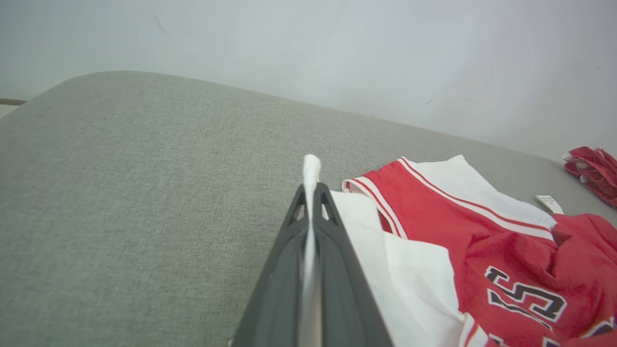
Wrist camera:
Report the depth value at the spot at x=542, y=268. Roughly 0.169 m from the viewpoint.
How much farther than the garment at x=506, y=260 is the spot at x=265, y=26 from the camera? Around 0.213 m deeper.
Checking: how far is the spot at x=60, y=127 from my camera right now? 0.191 m from the camera.
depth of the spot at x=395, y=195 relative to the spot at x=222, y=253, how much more By about 0.058 m.
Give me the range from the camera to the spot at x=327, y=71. The spot at x=327, y=71 sits about 0.457 m away.
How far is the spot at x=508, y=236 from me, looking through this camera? Looks like 0.185 m.
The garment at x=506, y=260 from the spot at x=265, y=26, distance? About 0.446 m, straight-line.
